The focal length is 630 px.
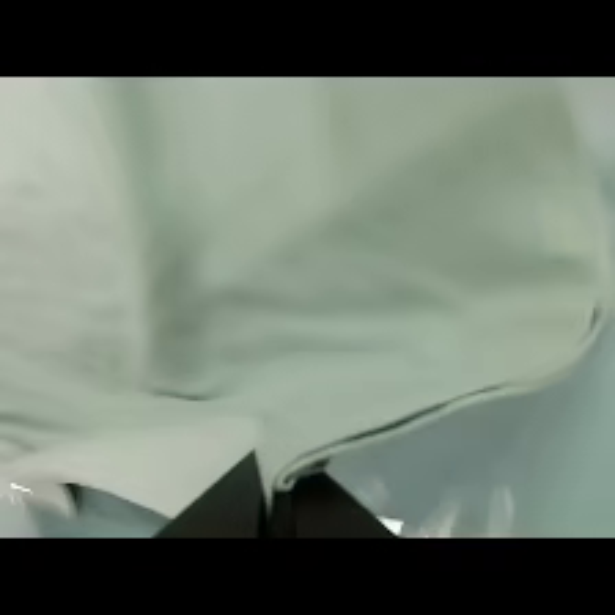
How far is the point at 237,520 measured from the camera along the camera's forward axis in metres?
0.138

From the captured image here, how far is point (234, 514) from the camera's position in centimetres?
14.1

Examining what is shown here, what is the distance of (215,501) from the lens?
0.146m

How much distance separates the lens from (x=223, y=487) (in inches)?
6.31
